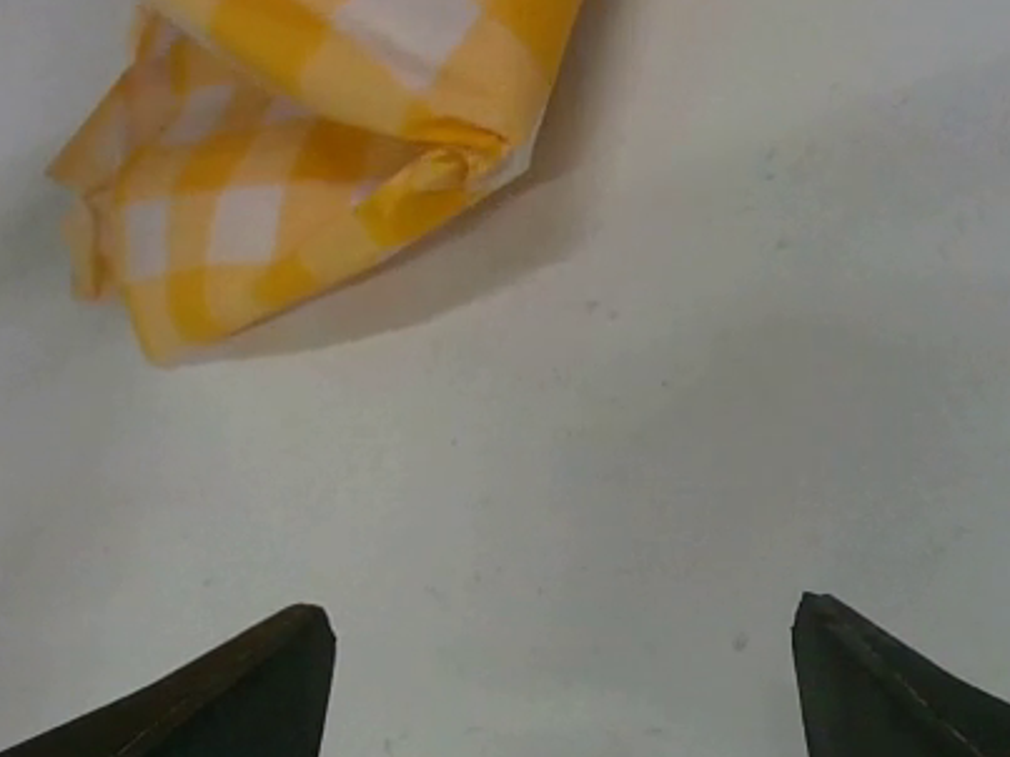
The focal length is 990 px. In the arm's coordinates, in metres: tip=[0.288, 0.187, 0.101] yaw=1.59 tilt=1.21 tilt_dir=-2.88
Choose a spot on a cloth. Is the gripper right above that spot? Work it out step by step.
Cloth: pixel (349, 48)
Going straight down, the gripper lands at: (768, 660)
Error right in the picture ≈ -0.063 m
Error up in the picture ≈ 0.135 m
Picture right, in the arm's axes = (cos(yaw), sin(yaw)) = (cos(1.59), sin(1.59)) = (-0.019, 1.000)
Picture up, in the arm's axes = (-sin(yaw), cos(yaw)) = (-1.000, -0.019)
Move = error right × picture right + error up × picture up = -0.063 × (-0.019, 1.000) + 0.135 × (-1.000, -0.019) = (-0.134, -0.066) m
Goal = tip + move = (0.288, 0.187) + (-0.134, -0.066) = (0.154, 0.121) m
Length of the move = √((-0.134)² + (-0.066)²) = 0.149 m
Lined up (within 0.02 m)? 0.149 ≥ 0.02, so no
